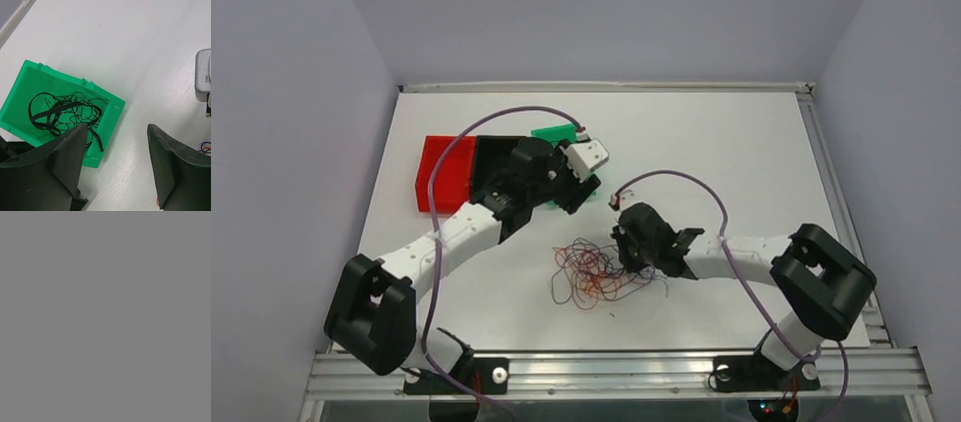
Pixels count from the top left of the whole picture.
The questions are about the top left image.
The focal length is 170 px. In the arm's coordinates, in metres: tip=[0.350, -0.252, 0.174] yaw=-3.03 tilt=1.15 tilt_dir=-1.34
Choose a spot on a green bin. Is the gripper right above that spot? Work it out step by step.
Green bin: pixel (21, 99)
Where the gripper would land: (143, 138)
Offset right in the image: about -0.200 m
Offset up in the image: about 0.067 m
Image right, in the arm's axes = (cos(yaw), sin(yaw)) = (cos(-3.03), sin(-3.03)) = (-0.994, -0.111)
Image up, in the arm's axes = (-sin(yaw), cos(yaw)) = (0.111, -0.994)
Move = offset right * image right + offset up * image up = -0.200 * (-0.994, -0.111) + 0.067 * (0.111, -0.994) = (0.206, -0.044) m
Target = tip + move = (0.350, -0.252) + (0.206, -0.044) = (0.556, -0.296) m
Length of the move = sqrt(0.206^2 + (-0.044)^2) = 0.211 m
Lined up (within 0.02 m)? 0.211 >= 0.02, so no
